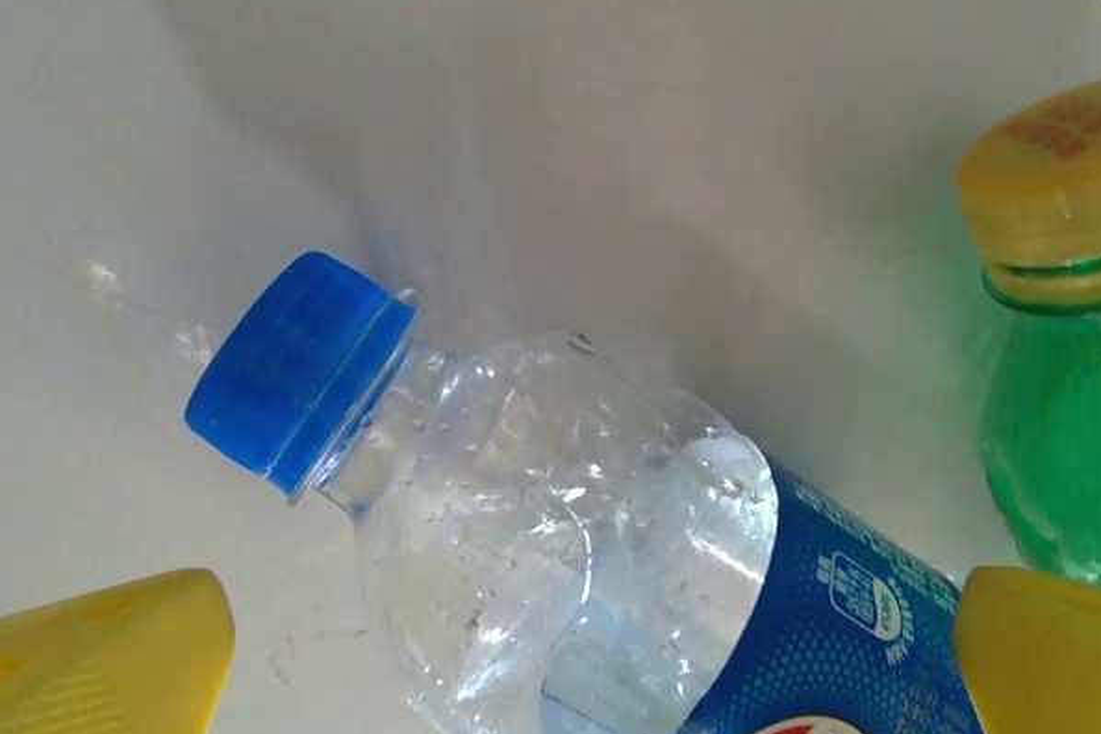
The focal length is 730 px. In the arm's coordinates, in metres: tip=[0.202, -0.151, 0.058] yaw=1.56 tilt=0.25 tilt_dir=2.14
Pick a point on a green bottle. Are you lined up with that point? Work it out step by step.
Green bottle: pixel (1064, 186)
Spot straight below the gripper: (554, 498)
Error right in the picture: about 0.063 m
Error up in the picture: about 0.050 m
Picture right, in the arm's axes = (cos(yaw), sin(yaw)) = (cos(1.56), sin(1.56)) = (0.011, 1.000)
Picture up, in the arm's axes = (-sin(yaw), cos(yaw)) = (-1.000, 0.011)
Move = error right * picture right + error up * picture up = 0.063 * (0.011, 1.000) + 0.050 * (-1.000, 0.011) = (-0.049, 0.064) m
New position = tip + move = (0.202, -0.151) + (-0.049, 0.064) = (0.153, -0.087) m
Length of the move = sqrt((-0.049)^2 + 0.064^2) = 0.081 m
Lined up (within 0.02 m)? 0.081 >= 0.02, so no
